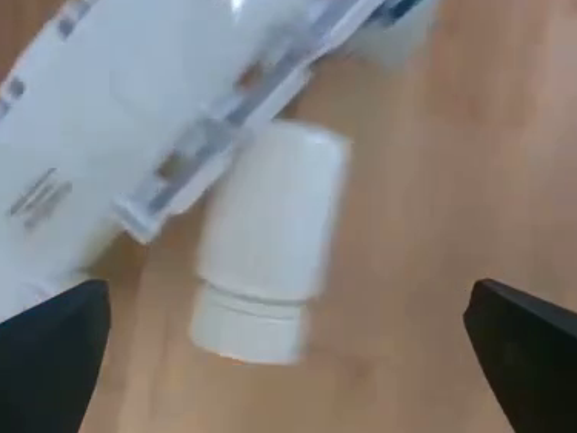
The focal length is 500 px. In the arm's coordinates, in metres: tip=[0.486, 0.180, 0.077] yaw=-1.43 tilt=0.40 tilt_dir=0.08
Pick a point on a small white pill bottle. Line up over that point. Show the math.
Small white pill bottle: pixel (273, 261)
Where the gripper would land: (281, 285)
Offset right in the image ≈ -0.003 m
Offset up in the image ≈ 0.008 m
Image right, in the arm's axes = (cos(yaw), sin(yaw)) = (cos(-1.43), sin(-1.43)) = (0.140, -0.990)
Image up, in the arm's axes = (-sin(yaw), cos(yaw)) = (0.990, 0.140)
Move = offset right × image right + offset up × image up = -0.003 × (0.140, -0.990) + 0.008 × (0.990, 0.140) = (0.007, 0.004) m
Goal = tip + move = (0.486, 0.180) + (0.007, 0.004) = (0.493, 0.184) m
Length of the move = √(0.007² + 0.004²) = 0.008 m
Lined up to begin with (within 0.02 m)? 0.008 < 0.02, so yes
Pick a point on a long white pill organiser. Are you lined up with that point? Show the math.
Long white pill organiser: pixel (120, 131)
Where the gripper would land: (281, 285)
Offset right in the image ≈ -0.048 m
Offset up in the image ≈ 0.046 m
Image right, in the arm's axes = (cos(yaw), sin(yaw)) = (cos(-1.43), sin(-1.43)) = (0.140, -0.990)
Image up, in the arm's axes = (-sin(yaw), cos(yaw)) = (0.990, 0.140)
Move = offset right × image right + offset up × image up = -0.048 × (0.140, -0.990) + 0.046 × (0.990, 0.140) = (0.039, 0.054) m
Goal = tip + move = (0.486, 0.180) + (0.039, 0.054) = (0.525, 0.234) m
Length of the move = √(0.039² + 0.054²) = 0.067 m
Lined up (within 0.02 m)? 0.067 ≥ 0.02, so no
